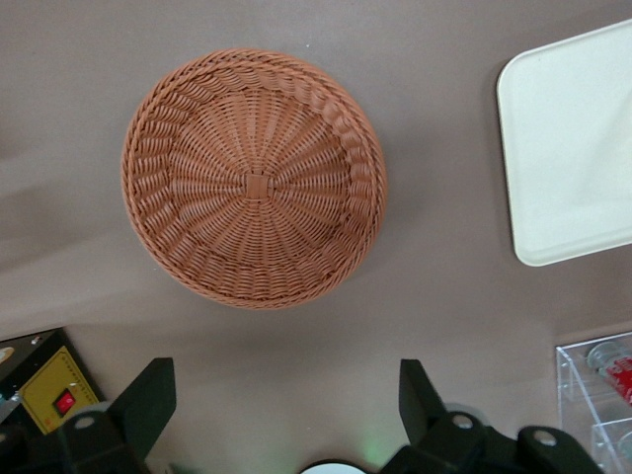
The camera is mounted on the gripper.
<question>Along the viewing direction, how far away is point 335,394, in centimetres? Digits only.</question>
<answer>59.8</answer>
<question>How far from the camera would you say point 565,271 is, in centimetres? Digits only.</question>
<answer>51.8</answer>
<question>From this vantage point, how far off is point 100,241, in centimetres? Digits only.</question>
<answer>50.2</answer>
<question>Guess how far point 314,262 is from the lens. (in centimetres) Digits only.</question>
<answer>48.5</answer>
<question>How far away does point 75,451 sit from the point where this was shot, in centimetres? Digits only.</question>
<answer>9.2</answer>
